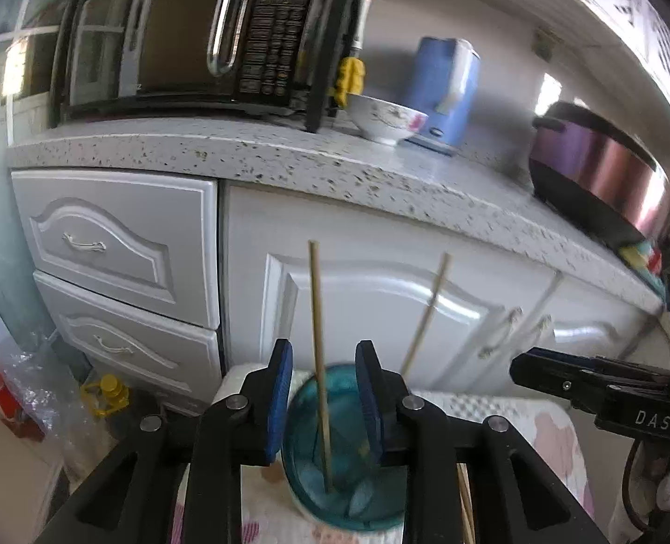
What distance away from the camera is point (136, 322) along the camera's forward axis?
362mm

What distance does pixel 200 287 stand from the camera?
1.087ft

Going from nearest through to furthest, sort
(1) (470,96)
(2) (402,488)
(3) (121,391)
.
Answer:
1. (2) (402,488)
2. (3) (121,391)
3. (1) (470,96)

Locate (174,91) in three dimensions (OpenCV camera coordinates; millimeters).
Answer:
(-216, -252, 293)

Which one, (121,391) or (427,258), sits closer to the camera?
(427,258)

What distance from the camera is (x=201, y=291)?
0.334 meters

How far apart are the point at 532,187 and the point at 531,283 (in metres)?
0.505

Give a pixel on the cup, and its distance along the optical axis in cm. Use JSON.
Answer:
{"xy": [347, 461], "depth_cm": 19.0}

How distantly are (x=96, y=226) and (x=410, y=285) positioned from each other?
16.63 inches

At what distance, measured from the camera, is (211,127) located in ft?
0.886

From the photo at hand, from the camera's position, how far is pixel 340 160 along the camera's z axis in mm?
242

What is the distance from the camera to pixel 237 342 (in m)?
0.416

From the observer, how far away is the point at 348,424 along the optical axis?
21.2cm

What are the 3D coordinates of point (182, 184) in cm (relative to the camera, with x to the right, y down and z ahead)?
(-15.5, -9.1, 25.6)

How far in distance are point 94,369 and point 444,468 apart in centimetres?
87.4

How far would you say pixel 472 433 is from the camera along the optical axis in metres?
0.067

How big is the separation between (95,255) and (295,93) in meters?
0.361

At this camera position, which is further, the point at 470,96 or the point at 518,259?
the point at 470,96
